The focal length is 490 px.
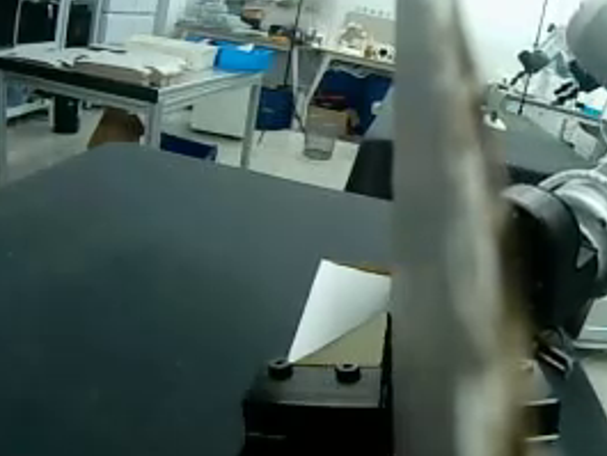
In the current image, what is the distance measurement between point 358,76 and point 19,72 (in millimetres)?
3135

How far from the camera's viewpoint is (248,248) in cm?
55.0

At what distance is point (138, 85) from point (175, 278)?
1.039m

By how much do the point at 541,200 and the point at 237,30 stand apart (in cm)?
445.6

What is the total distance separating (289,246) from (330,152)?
10.225 ft

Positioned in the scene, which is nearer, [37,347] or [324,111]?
[37,347]

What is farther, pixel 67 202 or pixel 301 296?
pixel 67 202

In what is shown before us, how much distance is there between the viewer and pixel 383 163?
1.146 meters

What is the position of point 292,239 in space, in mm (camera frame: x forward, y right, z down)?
(584, -14, 14)

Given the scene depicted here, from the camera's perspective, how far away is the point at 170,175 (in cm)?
71.1

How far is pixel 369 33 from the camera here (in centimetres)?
428.5

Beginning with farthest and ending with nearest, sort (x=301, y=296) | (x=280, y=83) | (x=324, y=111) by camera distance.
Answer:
(x=280, y=83) > (x=324, y=111) > (x=301, y=296)

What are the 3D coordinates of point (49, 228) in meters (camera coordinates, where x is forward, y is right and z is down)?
(0.500, -0.294, 0.011)

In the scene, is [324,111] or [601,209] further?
[324,111]

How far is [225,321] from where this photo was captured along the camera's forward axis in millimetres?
419

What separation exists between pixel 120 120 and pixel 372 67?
2.617m

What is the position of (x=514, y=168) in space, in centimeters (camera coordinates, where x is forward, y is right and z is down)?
(110.5, 51.9, -14.0)

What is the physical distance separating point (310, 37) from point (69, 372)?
4308mm

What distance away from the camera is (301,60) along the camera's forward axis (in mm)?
4231

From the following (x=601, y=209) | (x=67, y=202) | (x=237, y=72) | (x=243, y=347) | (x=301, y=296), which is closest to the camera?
(x=601, y=209)

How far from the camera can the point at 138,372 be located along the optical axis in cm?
34.1

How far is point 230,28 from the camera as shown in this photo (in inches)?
167.77

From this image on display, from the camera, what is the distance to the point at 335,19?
14.160 feet
